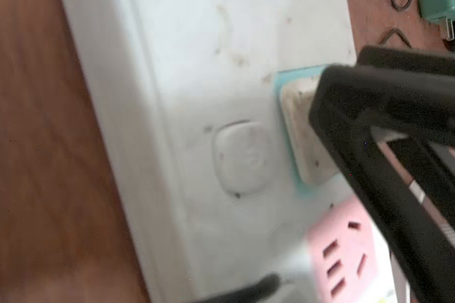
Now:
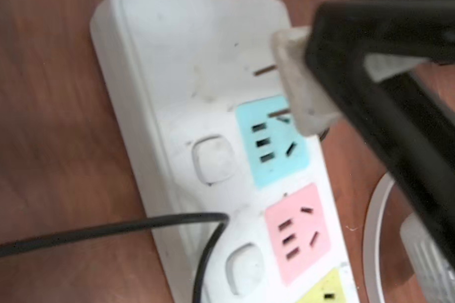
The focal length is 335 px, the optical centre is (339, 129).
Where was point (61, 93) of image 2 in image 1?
out of view
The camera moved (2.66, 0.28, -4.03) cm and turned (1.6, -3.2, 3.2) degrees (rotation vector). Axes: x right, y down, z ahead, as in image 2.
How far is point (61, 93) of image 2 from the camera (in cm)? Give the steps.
In image 1: out of view, so can't triangulate
Estimated depth ≈ 11.1 cm
